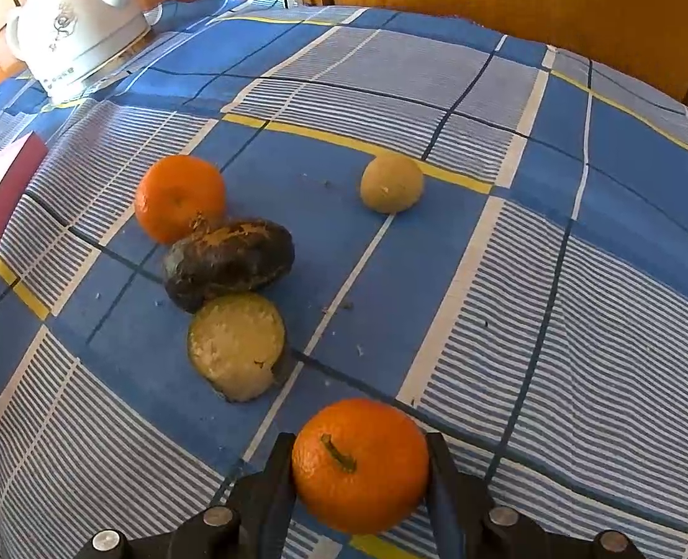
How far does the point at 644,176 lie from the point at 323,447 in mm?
228

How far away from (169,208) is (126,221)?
59mm

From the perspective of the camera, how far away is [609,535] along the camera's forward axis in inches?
2.21

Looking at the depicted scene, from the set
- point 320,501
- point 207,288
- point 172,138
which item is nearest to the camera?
point 320,501

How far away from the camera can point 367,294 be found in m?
0.147

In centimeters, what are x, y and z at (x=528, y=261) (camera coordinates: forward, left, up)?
(14.7, -7.6, 1.0)

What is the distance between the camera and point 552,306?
0.135 metres

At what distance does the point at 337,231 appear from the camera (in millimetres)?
164

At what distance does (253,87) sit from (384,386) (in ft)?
0.709

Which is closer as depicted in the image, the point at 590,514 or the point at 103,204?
the point at 590,514

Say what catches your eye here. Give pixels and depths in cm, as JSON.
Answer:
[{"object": "orange tangerine", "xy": [360, 464], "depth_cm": 8.6}, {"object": "blue checked cloth", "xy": [615, 280], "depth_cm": 13.9}, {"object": "dark brown fruit", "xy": [229, 263], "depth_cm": 11.4}, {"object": "small yellowish fruit", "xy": [392, 181], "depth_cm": 15.7}]

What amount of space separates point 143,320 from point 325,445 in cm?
10.7

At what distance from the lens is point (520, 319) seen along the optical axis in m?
0.134

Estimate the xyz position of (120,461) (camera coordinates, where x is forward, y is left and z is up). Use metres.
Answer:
(0.118, 0.089, -0.066)

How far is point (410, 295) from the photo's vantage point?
0.144 metres

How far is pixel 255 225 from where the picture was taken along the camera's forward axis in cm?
12.1

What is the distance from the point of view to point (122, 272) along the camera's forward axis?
16.6 cm
